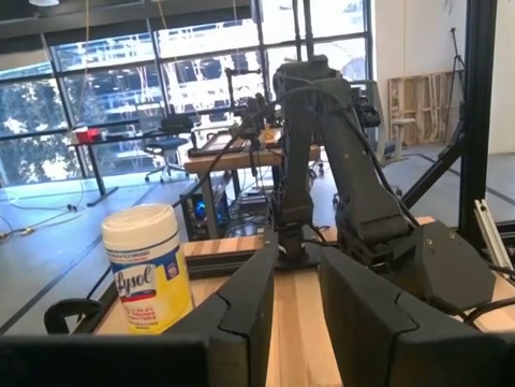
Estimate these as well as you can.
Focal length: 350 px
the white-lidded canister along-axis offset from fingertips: 32.3 cm.
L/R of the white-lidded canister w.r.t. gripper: Left.
